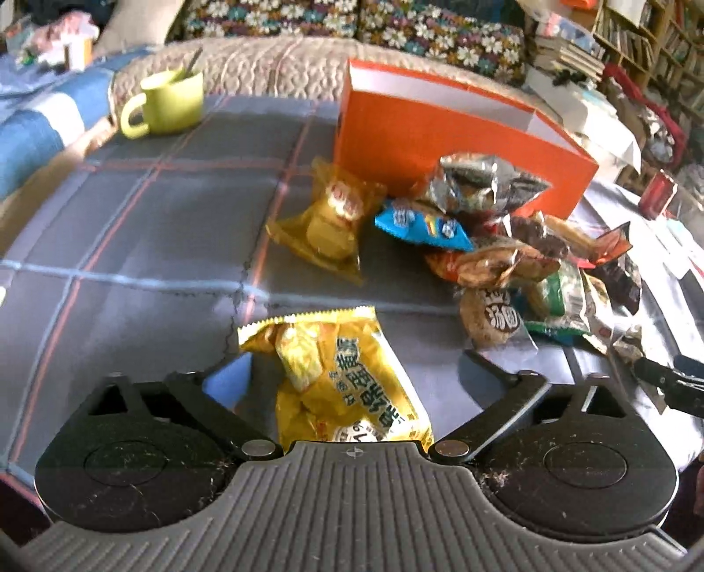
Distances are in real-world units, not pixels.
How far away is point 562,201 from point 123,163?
520 millimetres

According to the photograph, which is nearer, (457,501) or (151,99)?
(457,501)

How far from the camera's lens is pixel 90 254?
209 mm

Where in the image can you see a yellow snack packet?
(339, 374)

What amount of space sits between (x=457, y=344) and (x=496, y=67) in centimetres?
139.3

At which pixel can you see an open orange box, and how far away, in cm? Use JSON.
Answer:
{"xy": [422, 128], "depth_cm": 26.4}

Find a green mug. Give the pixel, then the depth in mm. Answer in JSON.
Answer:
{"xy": [167, 104], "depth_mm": 320}

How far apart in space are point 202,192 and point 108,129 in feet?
2.611

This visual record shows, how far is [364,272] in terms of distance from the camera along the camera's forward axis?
0.249 meters

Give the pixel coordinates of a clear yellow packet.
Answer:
[330,220]

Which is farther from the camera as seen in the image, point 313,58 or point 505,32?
point 505,32

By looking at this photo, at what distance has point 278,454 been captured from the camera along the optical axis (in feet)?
0.200

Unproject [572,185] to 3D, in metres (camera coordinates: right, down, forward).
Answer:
(0.243, -0.103, 0.308)

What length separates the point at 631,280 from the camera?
0.281 metres

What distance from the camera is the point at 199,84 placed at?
13.52 inches

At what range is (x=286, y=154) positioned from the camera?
350 millimetres

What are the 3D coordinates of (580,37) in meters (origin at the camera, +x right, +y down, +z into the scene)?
(1.099, -1.189, 1.018)

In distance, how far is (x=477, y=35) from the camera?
3.541 feet

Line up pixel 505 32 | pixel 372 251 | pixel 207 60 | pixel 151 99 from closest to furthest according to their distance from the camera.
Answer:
pixel 372 251
pixel 151 99
pixel 207 60
pixel 505 32

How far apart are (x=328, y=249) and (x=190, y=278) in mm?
102

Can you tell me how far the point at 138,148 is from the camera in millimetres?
323
